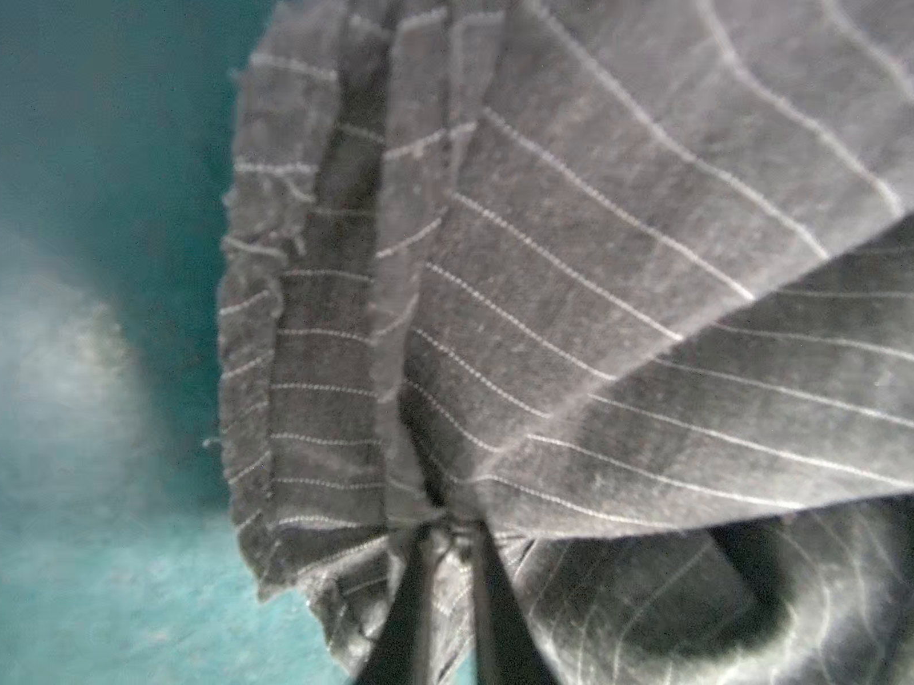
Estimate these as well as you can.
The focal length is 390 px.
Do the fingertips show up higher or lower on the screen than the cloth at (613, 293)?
lower
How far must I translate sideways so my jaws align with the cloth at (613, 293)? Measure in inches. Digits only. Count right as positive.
1.0
